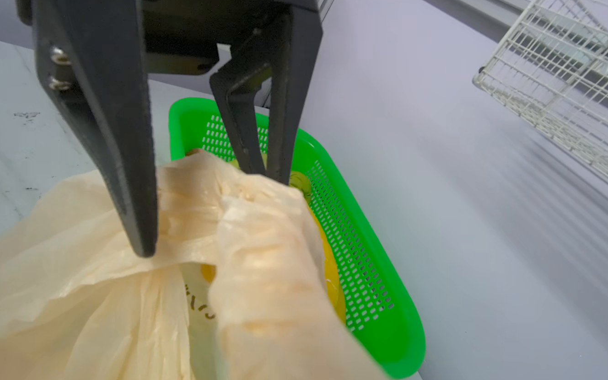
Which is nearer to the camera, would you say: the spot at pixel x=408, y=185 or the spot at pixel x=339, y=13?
the spot at pixel x=408, y=185
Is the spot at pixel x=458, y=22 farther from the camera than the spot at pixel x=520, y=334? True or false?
true
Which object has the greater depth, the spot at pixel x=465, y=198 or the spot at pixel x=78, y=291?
the spot at pixel x=465, y=198
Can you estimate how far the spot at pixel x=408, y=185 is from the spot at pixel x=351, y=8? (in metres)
approx. 0.368 meters
